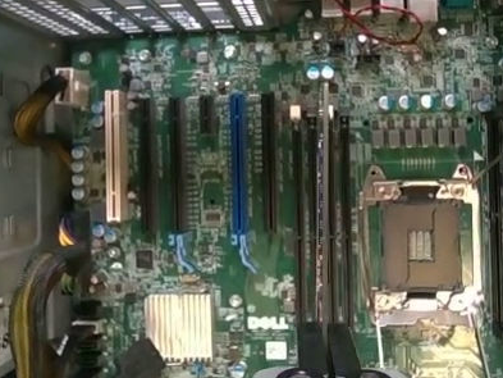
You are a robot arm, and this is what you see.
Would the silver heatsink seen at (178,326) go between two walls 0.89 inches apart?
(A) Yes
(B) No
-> B
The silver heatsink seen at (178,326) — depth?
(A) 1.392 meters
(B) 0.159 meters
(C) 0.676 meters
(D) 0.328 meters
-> D
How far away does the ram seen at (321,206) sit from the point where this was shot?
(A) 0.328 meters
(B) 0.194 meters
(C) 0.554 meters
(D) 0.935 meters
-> A
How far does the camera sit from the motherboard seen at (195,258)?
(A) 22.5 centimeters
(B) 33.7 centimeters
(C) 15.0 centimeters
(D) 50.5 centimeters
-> B
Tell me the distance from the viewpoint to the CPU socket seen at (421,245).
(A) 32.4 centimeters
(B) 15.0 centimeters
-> A
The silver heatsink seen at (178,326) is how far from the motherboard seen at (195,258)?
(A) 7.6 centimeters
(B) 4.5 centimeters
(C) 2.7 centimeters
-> B
